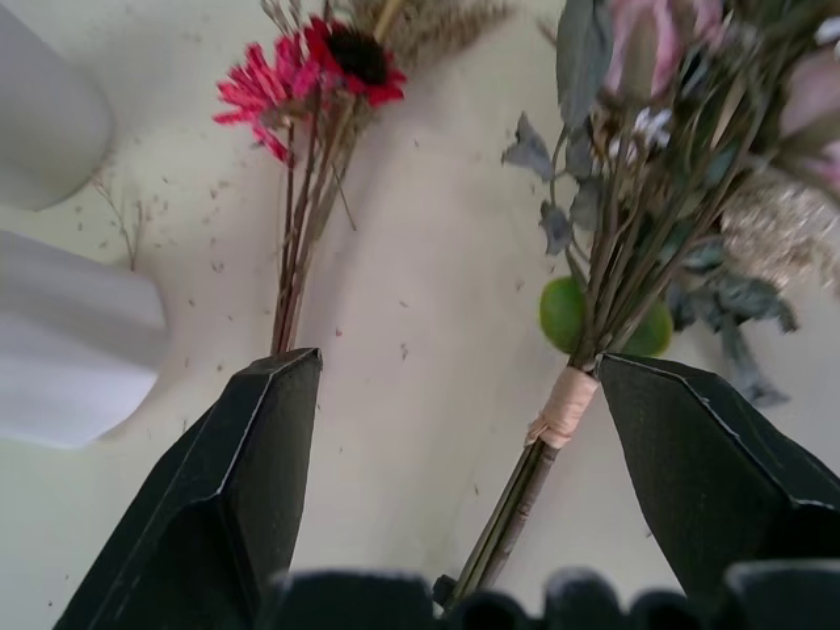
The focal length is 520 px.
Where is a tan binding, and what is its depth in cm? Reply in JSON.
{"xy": [565, 404], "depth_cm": 16.5}
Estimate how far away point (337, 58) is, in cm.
20.7
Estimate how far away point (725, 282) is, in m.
0.170
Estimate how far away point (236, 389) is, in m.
0.074
